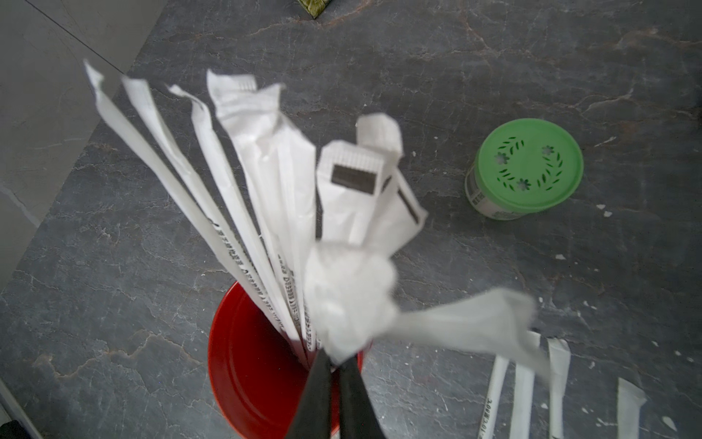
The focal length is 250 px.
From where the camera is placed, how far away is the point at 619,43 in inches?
9.12

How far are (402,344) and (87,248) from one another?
429mm

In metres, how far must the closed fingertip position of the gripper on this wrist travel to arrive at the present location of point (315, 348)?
0.05

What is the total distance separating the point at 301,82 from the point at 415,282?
0.841ft

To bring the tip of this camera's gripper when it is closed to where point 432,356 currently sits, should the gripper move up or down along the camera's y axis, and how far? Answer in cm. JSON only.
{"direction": "down", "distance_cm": 6.3}

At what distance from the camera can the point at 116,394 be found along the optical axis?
0.29 metres

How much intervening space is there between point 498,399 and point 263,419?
18.7 cm

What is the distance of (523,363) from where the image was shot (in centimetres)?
20.1

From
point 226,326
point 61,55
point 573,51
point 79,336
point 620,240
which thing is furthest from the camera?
point 61,55

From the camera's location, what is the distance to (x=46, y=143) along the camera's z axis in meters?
0.40

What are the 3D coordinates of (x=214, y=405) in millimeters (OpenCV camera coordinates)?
(-129, 182, 257)

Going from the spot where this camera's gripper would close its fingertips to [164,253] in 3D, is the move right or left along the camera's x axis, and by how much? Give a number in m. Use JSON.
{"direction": "left", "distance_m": 0.217}

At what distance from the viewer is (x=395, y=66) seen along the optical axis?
281 millimetres

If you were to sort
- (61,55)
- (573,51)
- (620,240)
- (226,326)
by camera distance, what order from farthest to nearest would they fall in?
1. (61,55)
2. (573,51)
3. (620,240)
4. (226,326)

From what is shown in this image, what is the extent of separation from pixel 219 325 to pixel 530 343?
0.24 metres

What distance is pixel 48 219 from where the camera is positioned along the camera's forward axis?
37.1 centimetres

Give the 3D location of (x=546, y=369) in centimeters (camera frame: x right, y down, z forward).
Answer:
(16.7, 11.1, 19.6)

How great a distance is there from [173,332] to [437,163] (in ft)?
1.12

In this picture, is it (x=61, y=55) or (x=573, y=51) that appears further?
(x=61, y=55)

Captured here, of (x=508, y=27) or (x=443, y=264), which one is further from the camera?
(x=508, y=27)

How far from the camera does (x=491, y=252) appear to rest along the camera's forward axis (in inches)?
8.81

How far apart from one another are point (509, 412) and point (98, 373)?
1.448ft

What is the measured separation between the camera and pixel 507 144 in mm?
191

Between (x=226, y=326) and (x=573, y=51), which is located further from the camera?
(x=573, y=51)

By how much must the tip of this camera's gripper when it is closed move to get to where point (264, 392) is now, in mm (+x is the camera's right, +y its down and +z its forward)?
(-50, 58, 71)

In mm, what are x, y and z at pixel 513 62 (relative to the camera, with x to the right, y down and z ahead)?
(180, -150, 251)

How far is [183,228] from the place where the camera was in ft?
1.01
